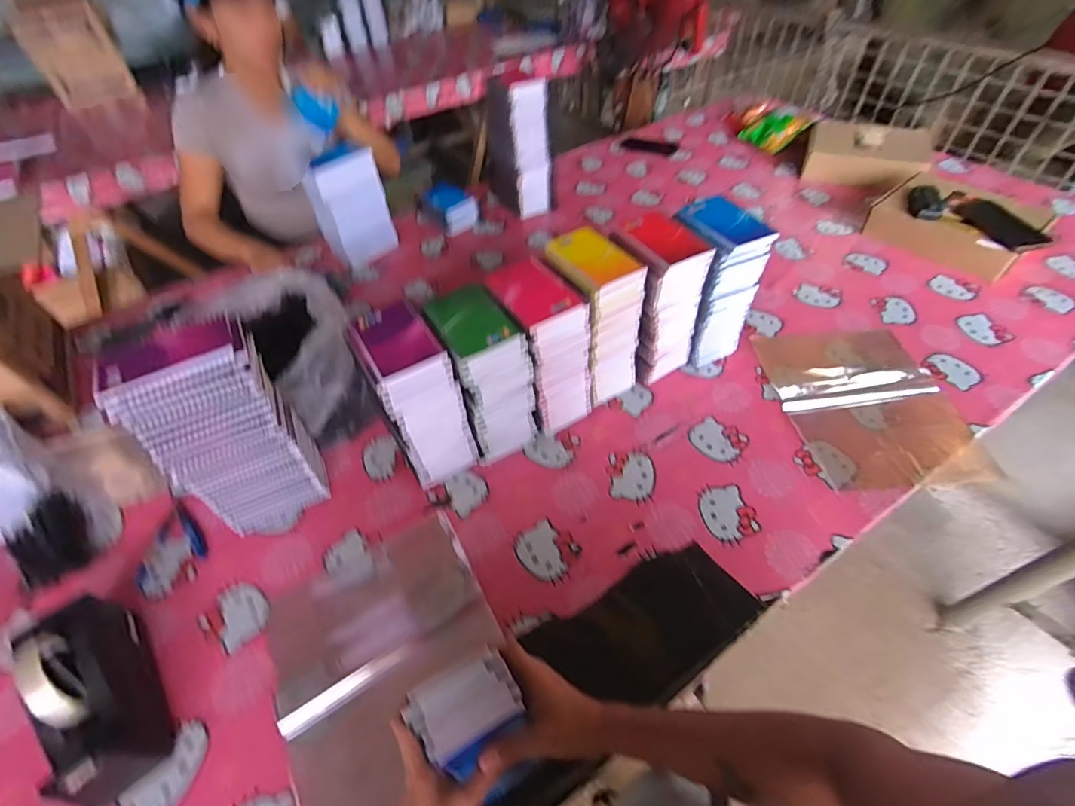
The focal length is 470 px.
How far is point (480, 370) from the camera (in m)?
0.635
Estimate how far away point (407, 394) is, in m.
0.615
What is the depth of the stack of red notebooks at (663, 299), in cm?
76.5
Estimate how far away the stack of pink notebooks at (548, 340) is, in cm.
71.8
